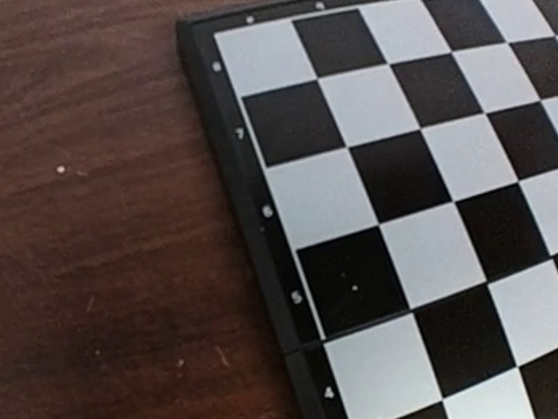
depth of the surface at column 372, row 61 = 21.4 centimetres
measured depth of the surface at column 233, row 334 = 18.7 centimetres
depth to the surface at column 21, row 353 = 17.7 centimetres
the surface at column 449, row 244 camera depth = 18.8 centimetres
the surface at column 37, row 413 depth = 17.0 centimetres
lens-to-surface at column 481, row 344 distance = 17.6 centimetres
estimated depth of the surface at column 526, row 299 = 18.3 centimetres
